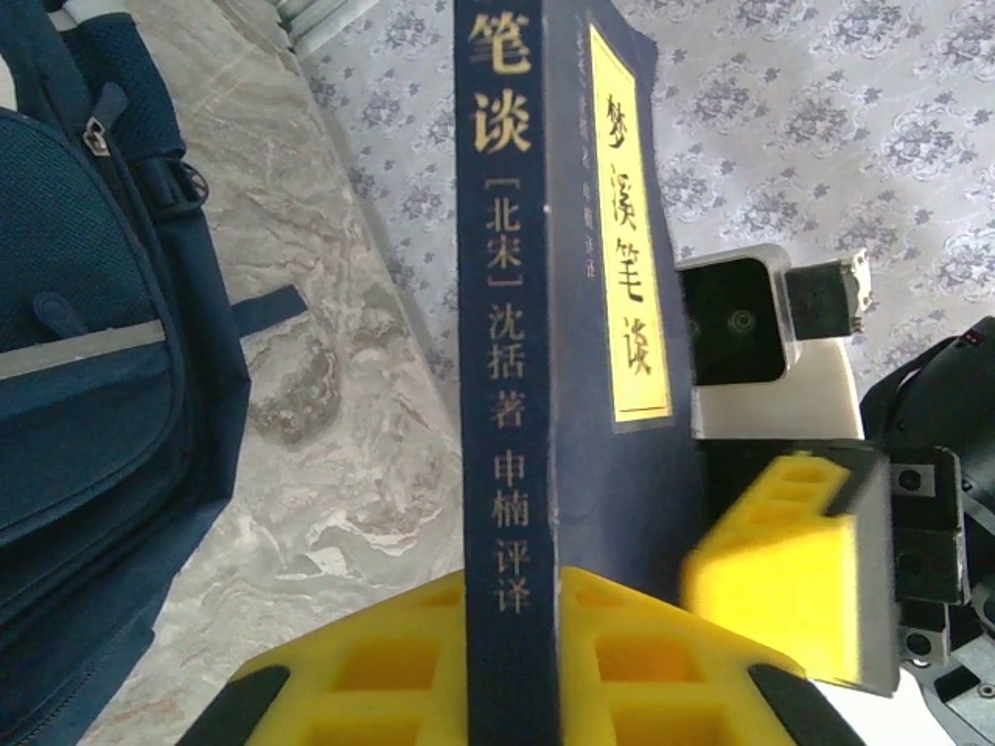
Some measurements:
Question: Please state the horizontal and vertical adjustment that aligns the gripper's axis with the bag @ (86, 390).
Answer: Left: 16.6 cm; down: 3.5 cm.

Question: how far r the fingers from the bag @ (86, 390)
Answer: 21.8 cm.

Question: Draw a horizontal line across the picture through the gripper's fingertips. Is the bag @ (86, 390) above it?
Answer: Yes.

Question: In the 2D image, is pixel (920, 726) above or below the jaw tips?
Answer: Below.

